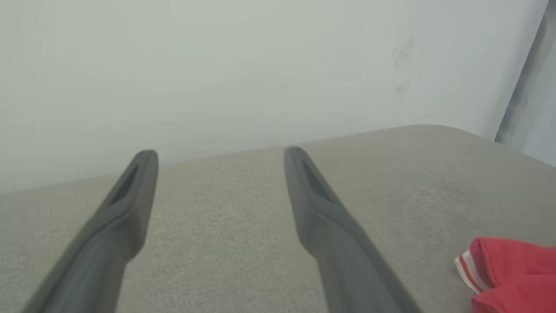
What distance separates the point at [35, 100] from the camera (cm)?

The camera is 47.4 cm from the point at [35, 100].

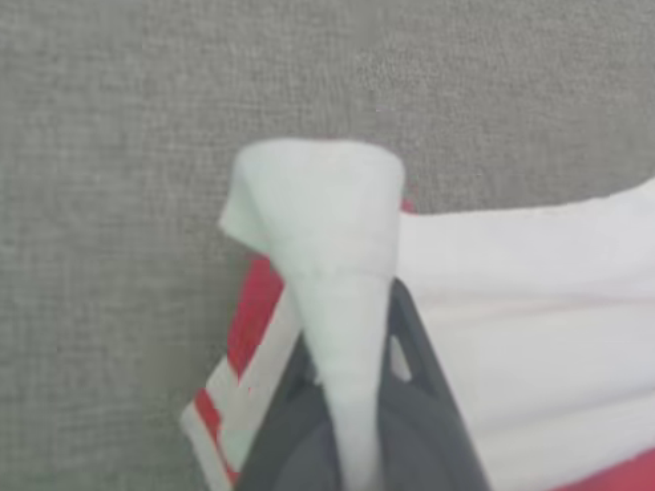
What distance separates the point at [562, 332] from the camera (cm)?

The camera is 18.2 cm from the point at [562, 332].

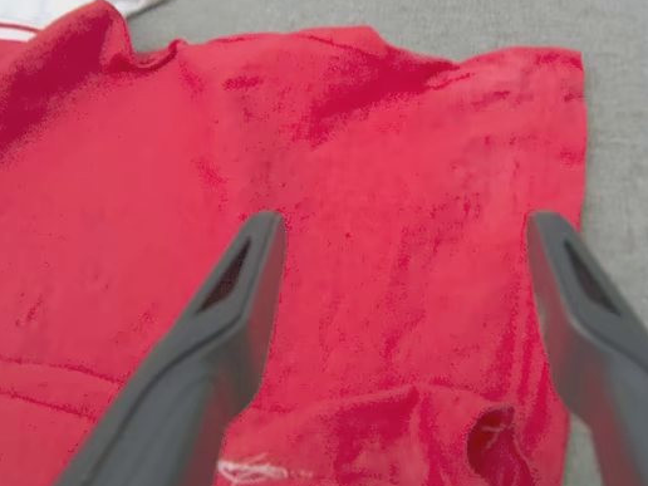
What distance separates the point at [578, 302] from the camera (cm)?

The camera is 8.1 cm from the point at [578, 302].

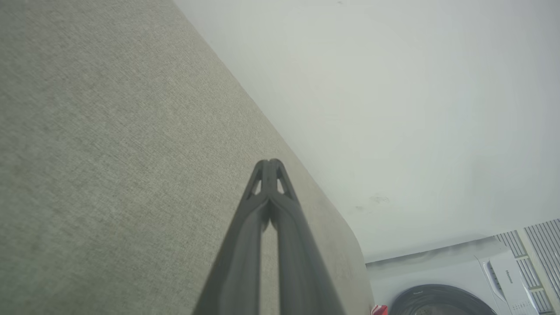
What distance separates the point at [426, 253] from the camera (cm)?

The camera is 108.4 cm from the point at [426, 253].

